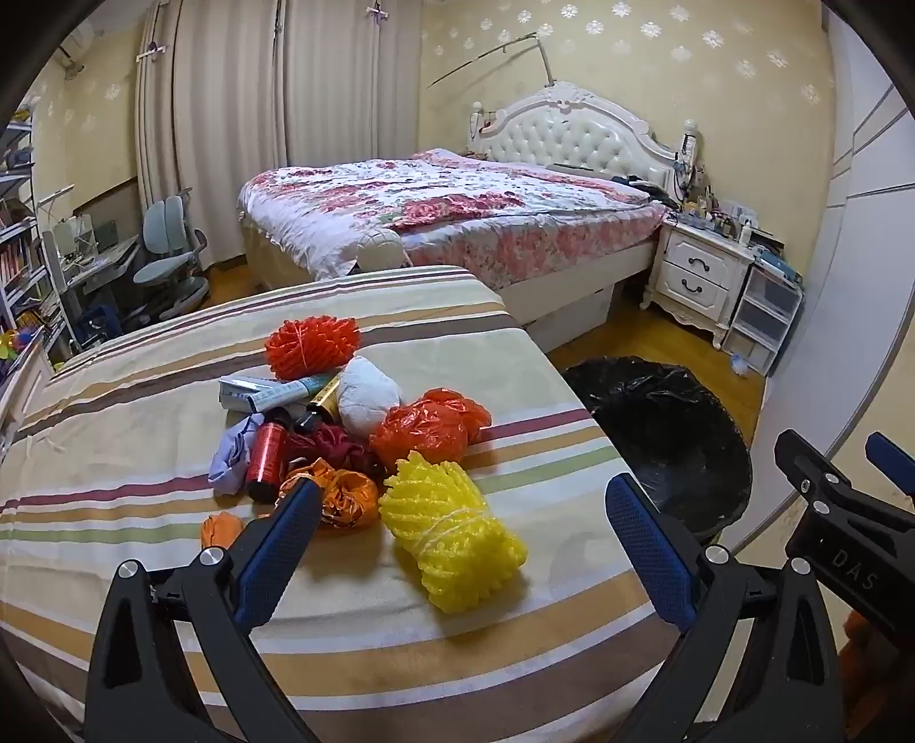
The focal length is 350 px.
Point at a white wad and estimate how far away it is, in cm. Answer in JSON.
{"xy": [366, 395], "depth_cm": 21.7}
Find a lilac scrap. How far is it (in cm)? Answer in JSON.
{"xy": [232, 463], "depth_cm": 18.2}
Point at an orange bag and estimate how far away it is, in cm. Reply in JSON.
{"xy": [429, 423], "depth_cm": 18.9}
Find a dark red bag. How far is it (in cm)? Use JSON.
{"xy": [332, 446], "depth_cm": 19.9}
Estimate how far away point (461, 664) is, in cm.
12.4
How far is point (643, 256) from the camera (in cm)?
154.8
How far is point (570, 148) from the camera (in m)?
1.932
